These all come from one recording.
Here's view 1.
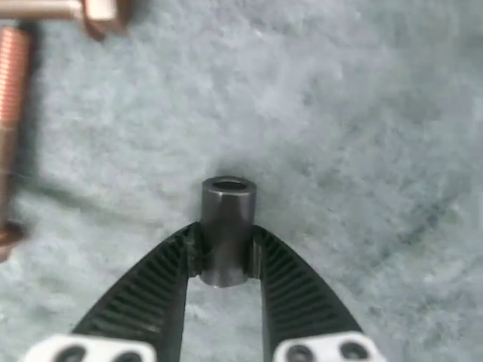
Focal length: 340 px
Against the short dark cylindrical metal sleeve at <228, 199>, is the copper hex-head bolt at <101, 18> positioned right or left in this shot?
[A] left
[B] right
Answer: [A]
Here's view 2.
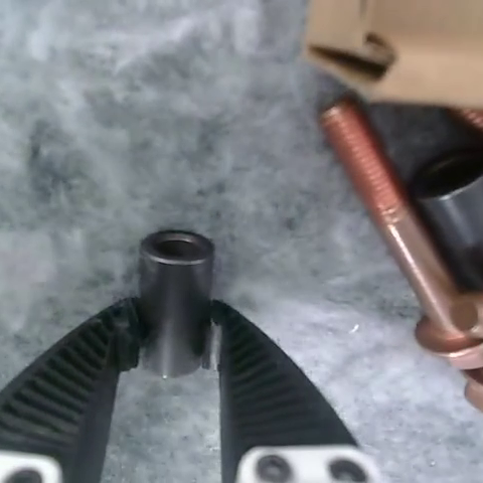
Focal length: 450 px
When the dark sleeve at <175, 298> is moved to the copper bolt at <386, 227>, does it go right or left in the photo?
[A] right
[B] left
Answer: [A]
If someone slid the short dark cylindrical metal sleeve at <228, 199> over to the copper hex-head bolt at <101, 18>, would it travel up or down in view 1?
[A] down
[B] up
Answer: [B]
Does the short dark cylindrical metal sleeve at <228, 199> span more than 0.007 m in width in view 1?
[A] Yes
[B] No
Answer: [A]
